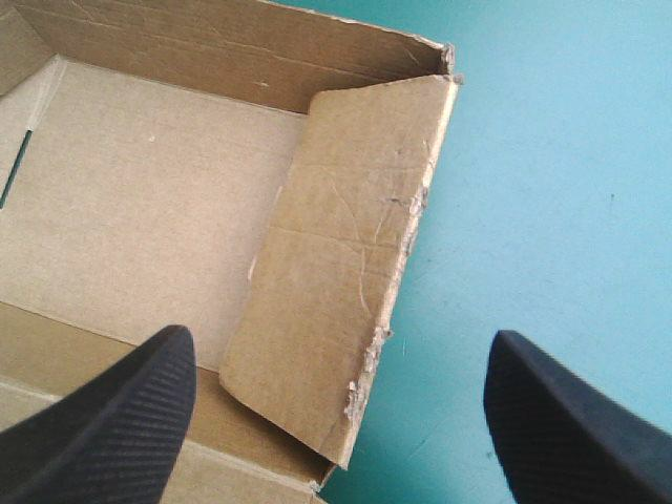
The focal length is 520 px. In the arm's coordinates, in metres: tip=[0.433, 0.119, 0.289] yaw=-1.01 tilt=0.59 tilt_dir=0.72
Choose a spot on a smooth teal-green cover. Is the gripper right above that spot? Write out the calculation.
Smooth teal-green cover: at (544, 242)
Where the gripper would land: (360, 356)
Offset right in the picture ≈ 0.108 m
Offset up in the picture ≈ 0.070 m
Picture right, in the arm's axes = (cos(yaw), sin(yaw)) = (cos(-1.01), sin(-1.01)) = (0.532, -0.847)
Picture up, in the arm's axes = (-sin(yaw), cos(yaw)) = (0.847, 0.532)
Move = offset right × picture right + offset up × picture up = 0.108 × (0.532, -0.847) + 0.070 × (0.847, 0.532) = (0.117, -0.054) m
Target = tip + move = (0.433, 0.119) + (0.117, -0.054) = (0.550, 0.065) m
Distance to move = √(0.117² + (-0.054)²) = 0.129 m
Lined up (within 0.02 m)? 0.129 ≥ 0.02, so no
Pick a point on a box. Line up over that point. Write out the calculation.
Box: at (217, 163)
Where the gripper would land: (360, 356)
Offset right in the picture ≈ -0.102 m
Offset up in the picture ≈ 0.122 m
Picture right, in the arm's axes = (cos(yaw), sin(yaw)) = (cos(-1.01), sin(-1.01)) = (0.532, -0.847)
Picture up, in the arm's axes = (-sin(yaw), cos(yaw)) = (0.847, 0.532)
Move = offset right × picture right + offset up × picture up = -0.102 × (0.532, -0.847) + 0.122 × (0.847, 0.532) = (0.049, 0.151) m
Target = tip + move = (0.433, 0.119) + (0.049, 0.151) = (0.482, 0.270) m
Distance to move = √(0.049² + 0.151²) = 0.159 m
Lined up before moving (within 0.02 m)? 0.159 ≥ 0.02, so no
